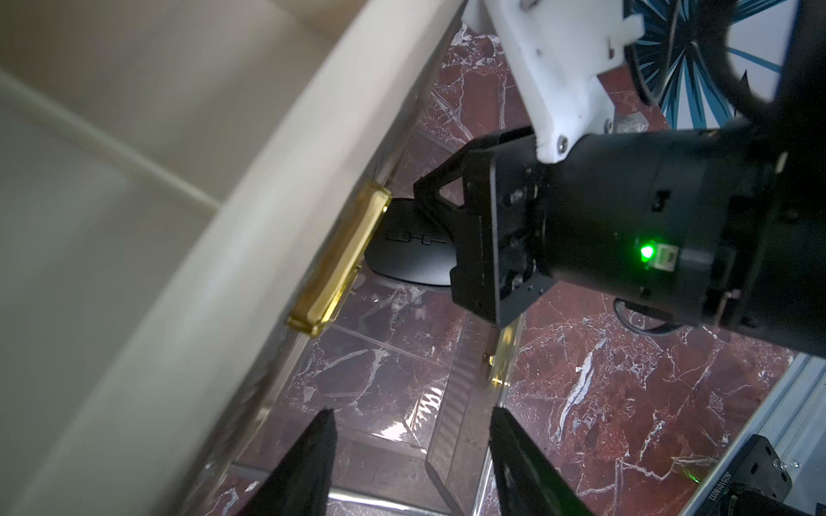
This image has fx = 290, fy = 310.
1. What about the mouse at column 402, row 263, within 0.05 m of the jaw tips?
No.
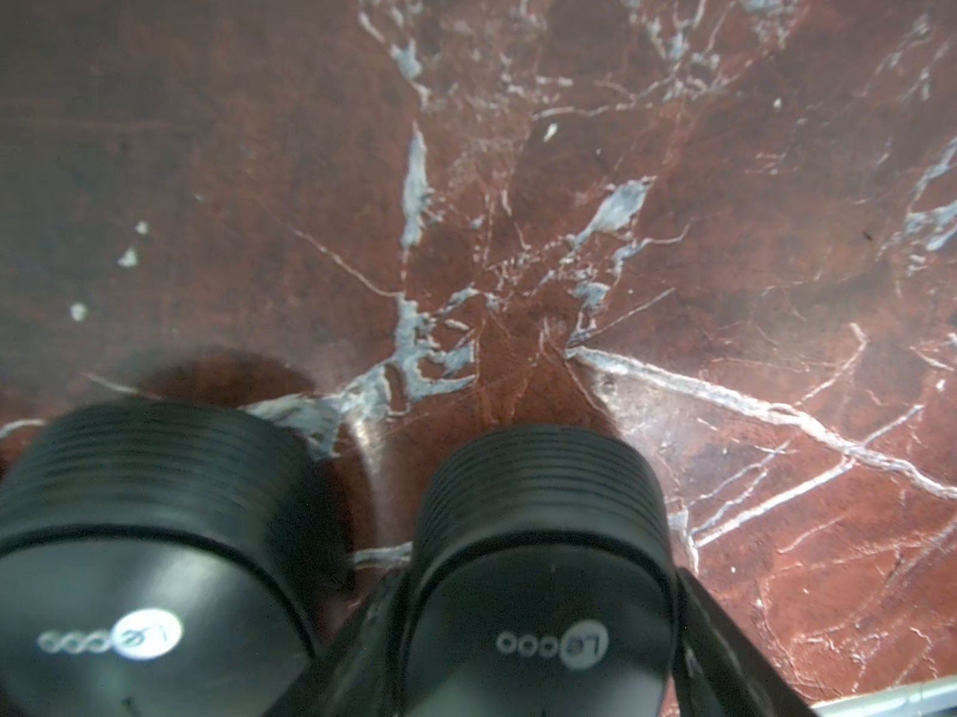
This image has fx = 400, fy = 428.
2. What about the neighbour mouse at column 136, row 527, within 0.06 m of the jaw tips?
No.
